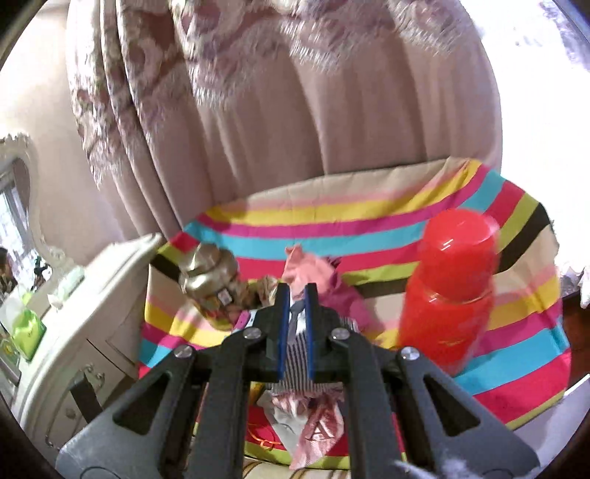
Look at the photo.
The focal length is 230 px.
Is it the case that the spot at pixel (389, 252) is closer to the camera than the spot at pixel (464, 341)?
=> no
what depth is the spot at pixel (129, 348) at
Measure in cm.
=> 38.5cm
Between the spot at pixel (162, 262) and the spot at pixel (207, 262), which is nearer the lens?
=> the spot at pixel (207, 262)
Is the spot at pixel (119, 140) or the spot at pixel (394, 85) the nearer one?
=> the spot at pixel (394, 85)
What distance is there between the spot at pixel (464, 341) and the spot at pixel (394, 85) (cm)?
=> 52.4cm
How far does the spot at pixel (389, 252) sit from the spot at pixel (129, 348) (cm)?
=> 67.6cm
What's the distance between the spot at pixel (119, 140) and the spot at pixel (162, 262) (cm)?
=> 42.7cm
